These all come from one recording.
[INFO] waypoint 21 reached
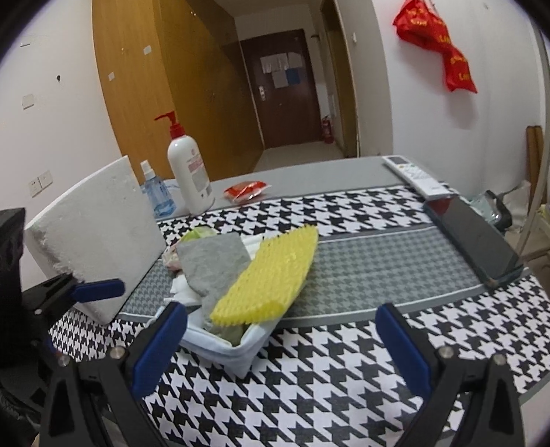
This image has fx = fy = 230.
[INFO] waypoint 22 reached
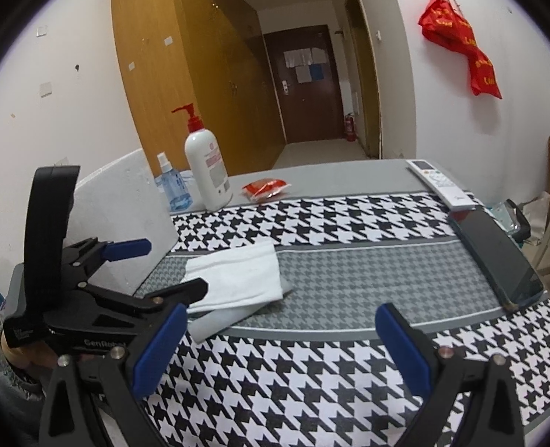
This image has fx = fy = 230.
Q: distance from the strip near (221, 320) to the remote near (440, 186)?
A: 36.0 cm.
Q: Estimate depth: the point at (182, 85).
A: 117.4 cm.
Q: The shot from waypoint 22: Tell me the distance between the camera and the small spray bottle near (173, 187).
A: 43.4 cm.
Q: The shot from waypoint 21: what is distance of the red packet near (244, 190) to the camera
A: 39.0 cm.
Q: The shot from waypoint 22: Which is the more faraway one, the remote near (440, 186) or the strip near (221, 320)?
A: The remote.
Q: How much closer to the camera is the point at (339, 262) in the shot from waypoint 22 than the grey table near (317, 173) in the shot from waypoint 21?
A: 22.1 cm.
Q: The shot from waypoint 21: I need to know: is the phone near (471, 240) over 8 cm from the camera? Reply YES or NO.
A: YES.
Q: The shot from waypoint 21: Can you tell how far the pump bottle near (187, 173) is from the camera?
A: 36.5 cm.
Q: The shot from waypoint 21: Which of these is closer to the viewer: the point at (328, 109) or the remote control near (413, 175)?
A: The remote control near (413, 175).
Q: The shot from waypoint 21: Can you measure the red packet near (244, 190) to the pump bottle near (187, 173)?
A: 10.6 cm.
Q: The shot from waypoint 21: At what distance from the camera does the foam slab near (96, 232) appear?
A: 20.9 cm.
